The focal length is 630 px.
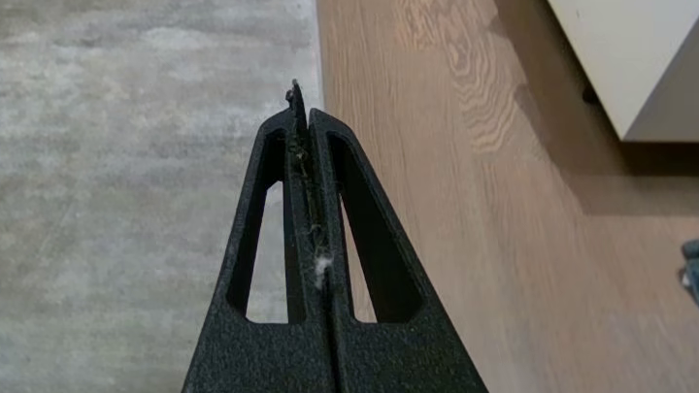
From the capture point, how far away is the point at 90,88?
117.4cm

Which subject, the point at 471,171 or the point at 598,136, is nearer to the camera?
the point at 471,171

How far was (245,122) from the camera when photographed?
114.0cm

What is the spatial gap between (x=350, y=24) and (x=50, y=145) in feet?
2.29

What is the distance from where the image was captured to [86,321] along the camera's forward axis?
0.88 metres

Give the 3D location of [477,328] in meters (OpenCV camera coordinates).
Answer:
(0.180, 0.192, 0.969)

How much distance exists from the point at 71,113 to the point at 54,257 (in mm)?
327

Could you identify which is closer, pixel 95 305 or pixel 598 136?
pixel 95 305

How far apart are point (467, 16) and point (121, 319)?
3.339 ft

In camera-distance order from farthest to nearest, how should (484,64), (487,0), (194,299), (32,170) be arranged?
(487,0) > (484,64) > (32,170) > (194,299)

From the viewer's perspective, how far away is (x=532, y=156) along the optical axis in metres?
1.21

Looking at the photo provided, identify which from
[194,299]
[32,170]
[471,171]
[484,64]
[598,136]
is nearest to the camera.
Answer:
[194,299]

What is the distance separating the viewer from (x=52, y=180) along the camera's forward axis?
40.40 inches

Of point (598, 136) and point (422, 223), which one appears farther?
point (598, 136)

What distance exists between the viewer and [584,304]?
40.11 inches

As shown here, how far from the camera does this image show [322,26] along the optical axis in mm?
1384

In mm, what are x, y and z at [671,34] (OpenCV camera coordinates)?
(454, -234, 966)

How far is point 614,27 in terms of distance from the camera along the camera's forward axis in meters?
1.11

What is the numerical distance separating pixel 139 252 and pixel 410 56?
714mm

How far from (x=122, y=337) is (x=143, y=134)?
404 millimetres

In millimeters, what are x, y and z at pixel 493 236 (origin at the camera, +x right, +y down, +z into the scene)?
(229, 64, 1079)

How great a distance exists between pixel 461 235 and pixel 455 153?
0.602 feet

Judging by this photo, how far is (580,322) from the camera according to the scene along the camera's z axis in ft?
3.27
